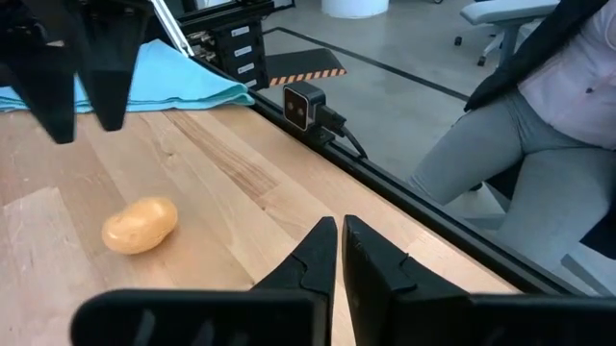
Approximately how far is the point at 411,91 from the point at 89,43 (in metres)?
2.092

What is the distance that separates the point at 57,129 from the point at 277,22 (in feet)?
11.130

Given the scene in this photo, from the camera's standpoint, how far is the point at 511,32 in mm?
839

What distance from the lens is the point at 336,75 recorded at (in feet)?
7.488

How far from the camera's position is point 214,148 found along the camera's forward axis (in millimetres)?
364

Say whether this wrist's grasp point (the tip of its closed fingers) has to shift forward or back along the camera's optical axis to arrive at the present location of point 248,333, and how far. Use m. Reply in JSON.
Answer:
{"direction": "back", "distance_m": 0.074}

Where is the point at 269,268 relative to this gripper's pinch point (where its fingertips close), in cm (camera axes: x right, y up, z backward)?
(-4.4, -5.5, -13.9)

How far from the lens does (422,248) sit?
0.257 meters

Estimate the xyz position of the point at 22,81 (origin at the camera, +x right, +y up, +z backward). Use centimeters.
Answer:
(-18.8, 6.2, -20.2)

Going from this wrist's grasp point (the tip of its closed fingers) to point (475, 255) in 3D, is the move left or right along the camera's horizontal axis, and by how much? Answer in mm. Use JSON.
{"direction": "right", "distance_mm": 123}

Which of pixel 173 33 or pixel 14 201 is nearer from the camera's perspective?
pixel 14 201

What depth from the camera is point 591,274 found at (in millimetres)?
952

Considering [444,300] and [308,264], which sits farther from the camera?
[308,264]

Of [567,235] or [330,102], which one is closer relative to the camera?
[567,235]

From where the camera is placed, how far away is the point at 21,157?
36.7cm

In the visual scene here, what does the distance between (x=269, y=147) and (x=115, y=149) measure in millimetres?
185

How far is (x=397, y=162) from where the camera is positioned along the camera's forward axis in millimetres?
1547

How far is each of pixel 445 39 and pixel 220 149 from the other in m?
2.885

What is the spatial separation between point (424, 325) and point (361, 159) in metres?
0.295

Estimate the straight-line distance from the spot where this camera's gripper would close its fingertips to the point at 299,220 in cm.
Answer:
17.6

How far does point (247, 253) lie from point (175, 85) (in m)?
0.324

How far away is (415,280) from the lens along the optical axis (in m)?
0.063

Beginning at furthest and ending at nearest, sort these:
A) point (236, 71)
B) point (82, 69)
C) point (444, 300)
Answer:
point (236, 71) → point (82, 69) → point (444, 300)

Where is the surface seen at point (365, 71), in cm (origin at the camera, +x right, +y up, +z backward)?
(40.0, 77.4, -229.6)

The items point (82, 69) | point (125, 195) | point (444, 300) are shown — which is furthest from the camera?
point (125, 195)

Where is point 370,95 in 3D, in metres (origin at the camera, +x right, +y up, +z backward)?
(0.387, 0.530, -2.044)

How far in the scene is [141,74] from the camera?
48.9 cm
